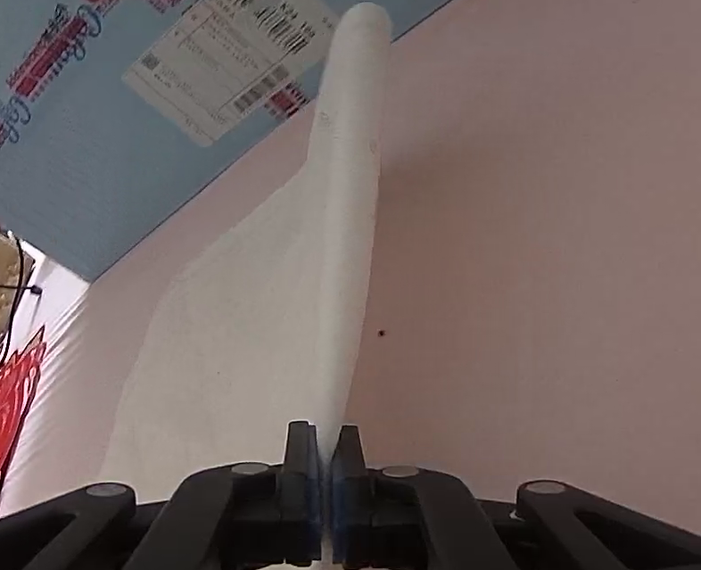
**Question:** hey which is further back, the point at (615,519) or the point at (512,441)
Tell me briefly.
**Answer:** The point at (512,441) is further.

**Question:** At what distance from the camera does the point at (176,563) appear (mm)? Tell me briefly.
**Answer:** Around 67mm.

**Question:** How far off is the point at (209,115) from whoever took this picture (mm)? Tell me briefly.
**Answer:** Close to 402mm.

**Question:** Find the depth of the point at (541,225). Measure in mm. Tell me briefly.
**Answer:** Maybe 206mm.

**Question:** Depth of the point at (293,90) from the viewer (mm)? Tell me briefly.
**Answer:** I'd estimate 389mm.

